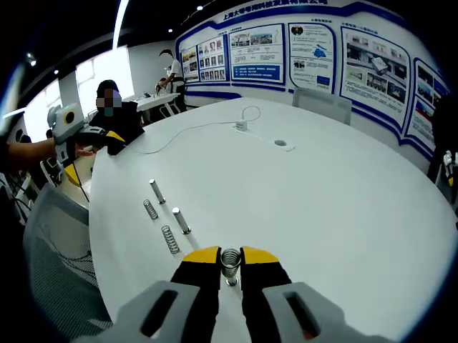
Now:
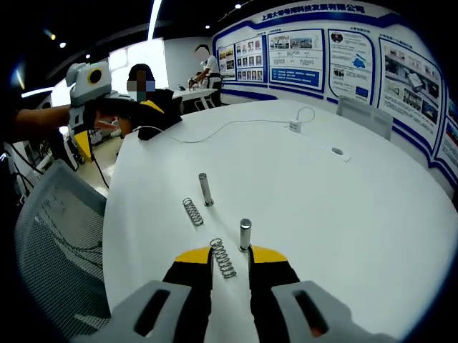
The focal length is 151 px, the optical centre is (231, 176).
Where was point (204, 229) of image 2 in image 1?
[159, 220]
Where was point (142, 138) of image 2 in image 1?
[111, 154]
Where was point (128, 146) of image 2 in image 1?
[100, 161]
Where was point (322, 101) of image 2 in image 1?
[284, 93]
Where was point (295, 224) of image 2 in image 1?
[226, 210]
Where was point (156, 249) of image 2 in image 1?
[129, 240]
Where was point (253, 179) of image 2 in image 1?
[197, 178]
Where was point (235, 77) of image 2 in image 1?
[198, 78]
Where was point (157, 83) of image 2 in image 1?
[123, 95]
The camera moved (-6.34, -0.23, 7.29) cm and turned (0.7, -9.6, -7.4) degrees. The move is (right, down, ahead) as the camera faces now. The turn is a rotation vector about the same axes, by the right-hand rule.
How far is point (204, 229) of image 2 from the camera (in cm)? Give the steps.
Match in image 1: (159, 220)
Lens distortion: too large to triangulate
Depth by eye ≈ 20.5 cm
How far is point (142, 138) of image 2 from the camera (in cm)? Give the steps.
Match in image 1: (111, 154)
Lens distortion: too large to triangulate
Depth by eye ≈ 51.3 cm
